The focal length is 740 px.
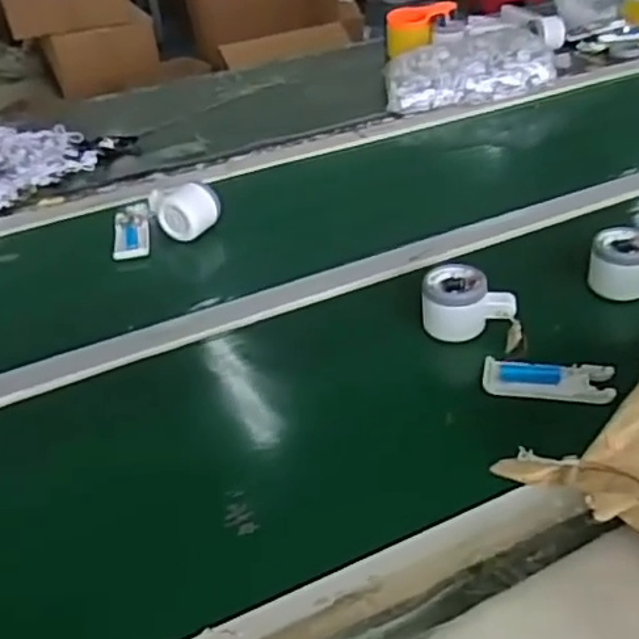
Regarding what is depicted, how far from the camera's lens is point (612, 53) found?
1304 millimetres

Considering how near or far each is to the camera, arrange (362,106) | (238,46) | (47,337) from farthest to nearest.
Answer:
(238,46) > (362,106) > (47,337)

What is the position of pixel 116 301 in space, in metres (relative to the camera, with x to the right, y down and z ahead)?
(-0.237, -0.022, 0.878)

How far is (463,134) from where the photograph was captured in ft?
3.795

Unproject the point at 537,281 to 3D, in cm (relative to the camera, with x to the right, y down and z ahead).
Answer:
(20.8, -3.6, 70.1)

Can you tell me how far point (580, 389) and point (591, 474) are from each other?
0.647 ft

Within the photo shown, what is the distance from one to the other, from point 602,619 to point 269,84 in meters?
1.077

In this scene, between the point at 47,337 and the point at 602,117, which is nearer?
the point at 47,337

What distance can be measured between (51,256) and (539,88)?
2.502ft

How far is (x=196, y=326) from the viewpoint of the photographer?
0.763 meters

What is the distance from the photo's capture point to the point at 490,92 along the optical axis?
1.141 m

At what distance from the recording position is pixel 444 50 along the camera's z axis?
1.195 m

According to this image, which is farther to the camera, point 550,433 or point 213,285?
point 213,285

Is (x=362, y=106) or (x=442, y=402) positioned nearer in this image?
(x=442, y=402)

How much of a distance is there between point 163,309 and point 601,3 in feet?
3.570

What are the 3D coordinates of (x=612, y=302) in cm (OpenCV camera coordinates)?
(29.1, -1.7, 72.7)

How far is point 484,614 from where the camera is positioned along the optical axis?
1.470 feet

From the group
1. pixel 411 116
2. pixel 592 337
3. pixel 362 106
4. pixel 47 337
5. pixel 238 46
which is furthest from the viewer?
pixel 238 46

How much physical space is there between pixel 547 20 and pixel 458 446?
95.2 centimetres

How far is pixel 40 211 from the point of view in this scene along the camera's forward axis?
38.37 inches

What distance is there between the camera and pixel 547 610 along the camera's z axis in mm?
445

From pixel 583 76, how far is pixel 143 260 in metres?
0.831

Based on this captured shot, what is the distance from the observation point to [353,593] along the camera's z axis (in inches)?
18.69
